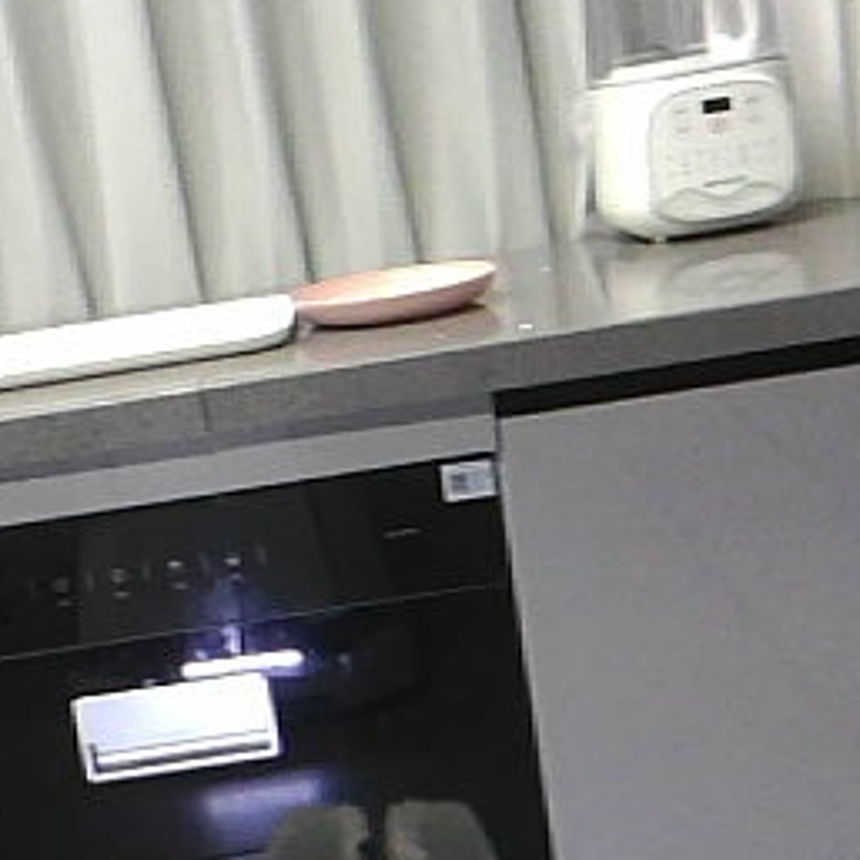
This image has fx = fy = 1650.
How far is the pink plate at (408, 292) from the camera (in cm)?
150.5
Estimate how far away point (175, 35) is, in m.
1.868
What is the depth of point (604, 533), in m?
1.348
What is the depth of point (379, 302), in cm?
145.2
